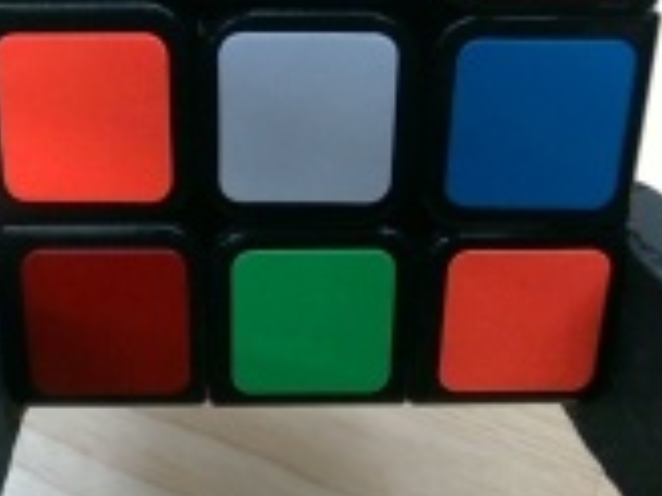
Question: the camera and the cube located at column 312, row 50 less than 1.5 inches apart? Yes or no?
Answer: no

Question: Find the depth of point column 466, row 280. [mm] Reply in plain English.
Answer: The distance between the lens and point column 466, row 280 is 82 millimeters.

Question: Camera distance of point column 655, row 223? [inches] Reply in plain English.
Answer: Along the camera's viewing axis, point column 655, row 223 is 3.4 inches out.

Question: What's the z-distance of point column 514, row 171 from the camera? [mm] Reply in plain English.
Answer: The distance from the camera to point column 514, row 171 is 79 millimeters.

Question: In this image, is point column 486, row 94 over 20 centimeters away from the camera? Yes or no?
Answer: no

